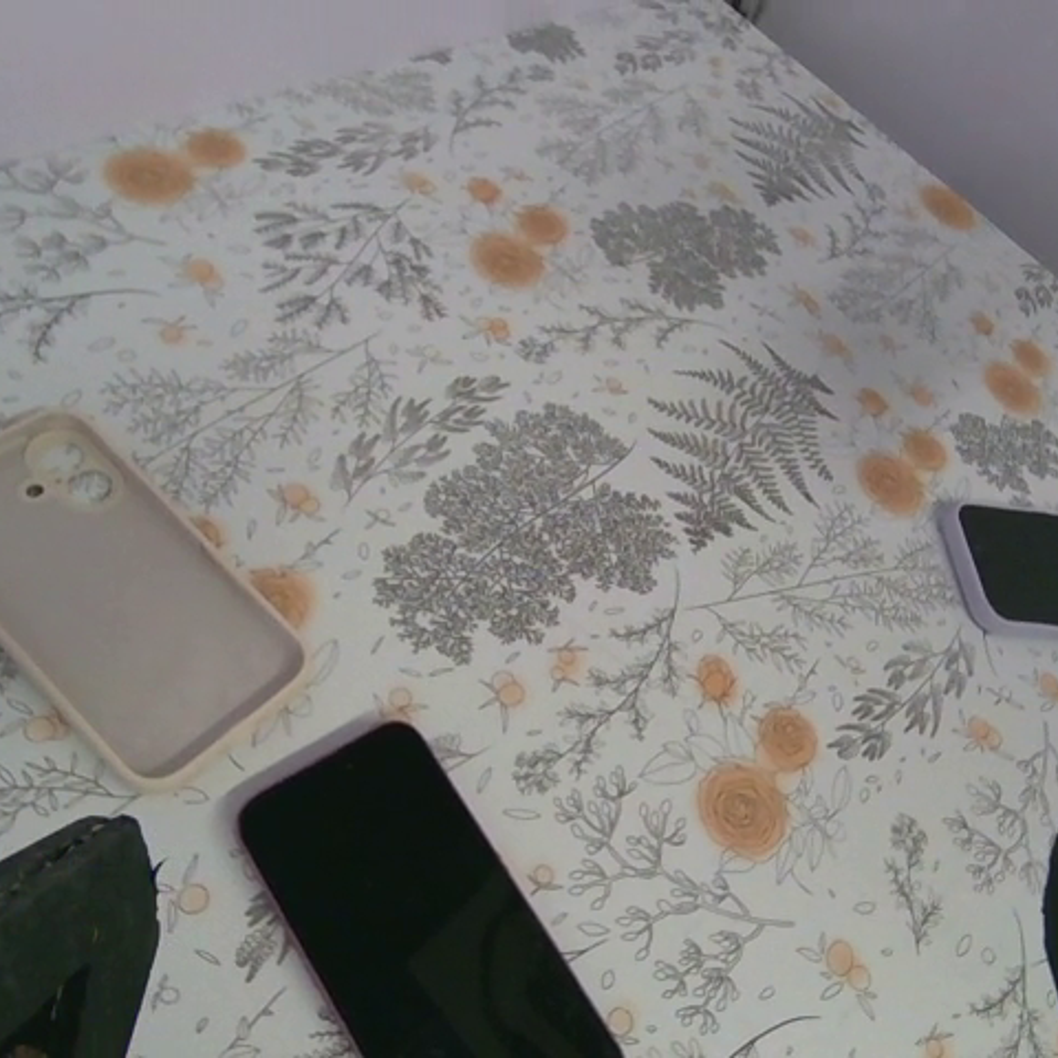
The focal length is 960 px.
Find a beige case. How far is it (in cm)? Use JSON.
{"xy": [115, 605], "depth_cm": 34.6}
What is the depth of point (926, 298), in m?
0.62
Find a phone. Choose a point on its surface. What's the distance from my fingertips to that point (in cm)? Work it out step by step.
Where the fingertips would meet: pixel (602, 871), depth ≈ 9.5 cm
Phone: pixel (426, 946), depth ≈ 31.3 cm
Ahead = object depth − fingertip depth = 31.3 − 9.5 = 21.8 cm
Right of the fingertips ≈ -5.4 cm
Down from the fingertips ≈ 10.4 cm
Distance = √(ahead² + right² + down²) = √(21.8² + (-5.4)² + 10.4²) = 24.7 cm
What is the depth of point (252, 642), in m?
0.35
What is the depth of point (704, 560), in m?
0.45
